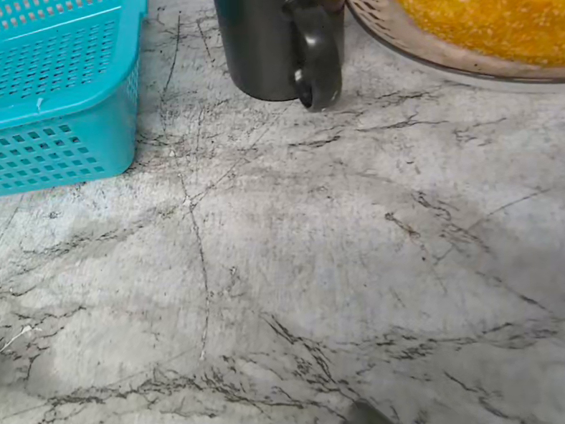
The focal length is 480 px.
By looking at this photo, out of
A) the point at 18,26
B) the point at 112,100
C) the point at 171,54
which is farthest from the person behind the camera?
the point at 18,26

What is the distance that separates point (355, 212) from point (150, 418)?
0.511ft

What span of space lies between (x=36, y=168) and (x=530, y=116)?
29.9 centimetres

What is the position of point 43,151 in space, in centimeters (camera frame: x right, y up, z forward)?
(-15.2, 3.6, 28.2)

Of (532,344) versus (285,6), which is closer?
(532,344)

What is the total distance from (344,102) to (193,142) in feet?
0.337

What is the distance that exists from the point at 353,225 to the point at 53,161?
0.623ft

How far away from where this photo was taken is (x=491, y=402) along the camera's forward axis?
0.838 ft

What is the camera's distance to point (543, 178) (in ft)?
1.020

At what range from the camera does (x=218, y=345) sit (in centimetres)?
27.1

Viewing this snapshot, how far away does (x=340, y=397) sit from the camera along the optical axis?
0.841ft

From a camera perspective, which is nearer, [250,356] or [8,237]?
[250,356]

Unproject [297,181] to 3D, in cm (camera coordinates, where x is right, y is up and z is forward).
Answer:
(0.6, 1.9, 32.2)

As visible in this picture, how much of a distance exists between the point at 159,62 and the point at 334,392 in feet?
0.890

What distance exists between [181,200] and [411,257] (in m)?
0.133

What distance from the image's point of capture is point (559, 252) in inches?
11.39

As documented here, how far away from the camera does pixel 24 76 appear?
40.8cm

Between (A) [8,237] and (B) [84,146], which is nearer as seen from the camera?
(B) [84,146]

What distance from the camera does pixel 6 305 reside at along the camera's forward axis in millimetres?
288

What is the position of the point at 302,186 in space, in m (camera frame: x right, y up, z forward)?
(0.008, 0.015, 0.319)

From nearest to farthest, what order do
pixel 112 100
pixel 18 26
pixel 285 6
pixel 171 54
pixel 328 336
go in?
pixel 112 100 → pixel 328 336 → pixel 285 6 → pixel 171 54 → pixel 18 26

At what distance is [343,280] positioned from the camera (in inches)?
11.28

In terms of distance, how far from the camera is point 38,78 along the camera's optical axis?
40.4cm
